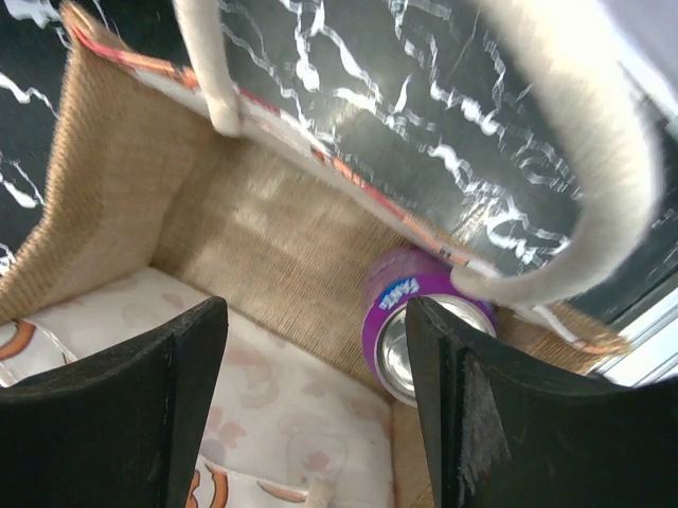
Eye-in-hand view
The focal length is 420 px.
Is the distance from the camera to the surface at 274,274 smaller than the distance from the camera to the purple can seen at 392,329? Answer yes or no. No.
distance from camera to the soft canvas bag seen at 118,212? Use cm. 19 centimeters.
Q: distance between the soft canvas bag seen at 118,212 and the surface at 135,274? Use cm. 8 centimeters.
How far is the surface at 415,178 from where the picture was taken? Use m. 0.28 meters.
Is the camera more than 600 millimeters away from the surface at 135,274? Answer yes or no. No.
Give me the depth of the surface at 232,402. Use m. 0.23 meters.
